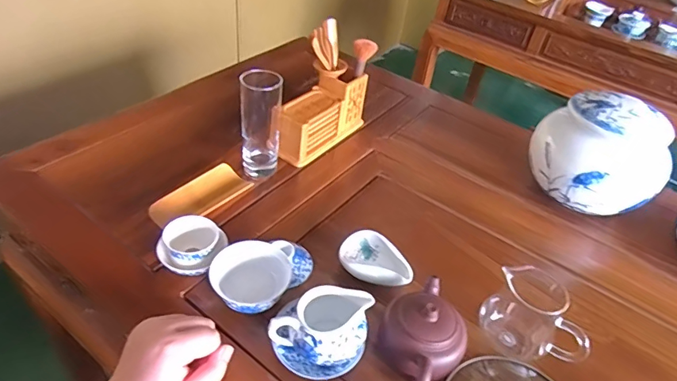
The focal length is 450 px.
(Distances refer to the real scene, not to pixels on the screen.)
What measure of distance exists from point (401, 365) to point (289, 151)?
393 millimetres

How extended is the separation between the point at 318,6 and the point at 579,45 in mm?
1378

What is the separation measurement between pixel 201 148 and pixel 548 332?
60.9cm

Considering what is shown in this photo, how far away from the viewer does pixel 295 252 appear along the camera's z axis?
60.0cm

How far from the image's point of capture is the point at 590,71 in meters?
1.53

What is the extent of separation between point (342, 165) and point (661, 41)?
132.4 centimetres

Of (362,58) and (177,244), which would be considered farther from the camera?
(362,58)

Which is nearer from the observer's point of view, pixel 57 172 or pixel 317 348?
pixel 317 348

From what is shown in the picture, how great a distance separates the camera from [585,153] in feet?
2.25

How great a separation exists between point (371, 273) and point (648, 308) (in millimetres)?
414

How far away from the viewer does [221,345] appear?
464mm

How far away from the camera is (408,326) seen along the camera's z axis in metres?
0.50

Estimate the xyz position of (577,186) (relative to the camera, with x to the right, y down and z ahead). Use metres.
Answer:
(0.357, -0.006, 0.693)

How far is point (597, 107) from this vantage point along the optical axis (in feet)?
2.25

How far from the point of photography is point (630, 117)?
0.67 metres

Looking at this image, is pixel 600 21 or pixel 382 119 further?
pixel 600 21

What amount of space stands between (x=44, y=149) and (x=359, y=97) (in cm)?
53.9

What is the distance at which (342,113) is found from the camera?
824 millimetres

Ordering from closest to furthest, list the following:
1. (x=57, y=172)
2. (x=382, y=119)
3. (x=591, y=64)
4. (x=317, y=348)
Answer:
1. (x=317, y=348)
2. (x=57, y=172)
3. (x=382, y=119)
4. (x=591, y=64)

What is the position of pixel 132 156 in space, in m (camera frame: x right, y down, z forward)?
(-0.343, -0.056, 0.746)

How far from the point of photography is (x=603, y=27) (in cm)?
158.8

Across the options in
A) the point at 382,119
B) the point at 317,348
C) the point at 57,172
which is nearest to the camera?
the point at 317,348

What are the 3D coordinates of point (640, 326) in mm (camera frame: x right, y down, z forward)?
(410, 185, 630)
